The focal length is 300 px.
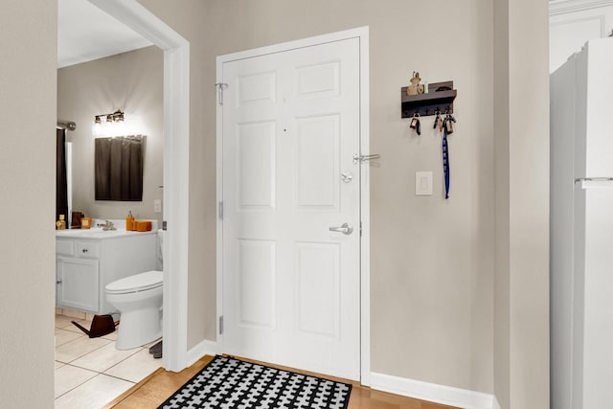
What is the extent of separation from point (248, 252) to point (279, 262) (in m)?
0.23

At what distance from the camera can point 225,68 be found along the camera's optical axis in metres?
2.06

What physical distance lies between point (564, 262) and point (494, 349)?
562 mm

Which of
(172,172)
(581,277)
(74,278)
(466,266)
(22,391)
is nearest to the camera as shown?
(22,391)

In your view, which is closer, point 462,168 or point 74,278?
point 462,168

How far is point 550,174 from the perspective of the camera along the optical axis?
4.78 feet

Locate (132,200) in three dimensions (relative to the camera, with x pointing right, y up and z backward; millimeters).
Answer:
(-1757, 39, -3014)

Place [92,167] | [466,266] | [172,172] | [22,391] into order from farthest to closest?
[92,167] > [172,172] > [466,266] > [22,391]

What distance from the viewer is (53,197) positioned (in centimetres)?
82

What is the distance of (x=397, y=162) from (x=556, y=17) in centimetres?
120

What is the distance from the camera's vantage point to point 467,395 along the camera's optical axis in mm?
1574

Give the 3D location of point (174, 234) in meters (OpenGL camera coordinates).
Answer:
(-0.84, -0.19, -1.91)

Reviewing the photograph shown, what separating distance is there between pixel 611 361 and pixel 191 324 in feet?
6.98

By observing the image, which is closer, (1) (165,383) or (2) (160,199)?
(1) (165,383)

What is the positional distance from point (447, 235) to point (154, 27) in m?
2.02

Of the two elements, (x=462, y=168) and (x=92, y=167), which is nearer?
(x=462, y=168)

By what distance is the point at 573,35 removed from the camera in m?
1.66

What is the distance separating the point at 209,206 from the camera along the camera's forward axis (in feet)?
6.95

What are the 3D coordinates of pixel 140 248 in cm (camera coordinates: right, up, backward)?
(-160, -43, -288)

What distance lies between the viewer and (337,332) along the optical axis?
1.80 m

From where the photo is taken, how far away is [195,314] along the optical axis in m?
2.05

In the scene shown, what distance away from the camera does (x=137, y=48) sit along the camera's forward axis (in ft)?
9.71

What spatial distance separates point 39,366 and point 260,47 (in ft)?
6.33
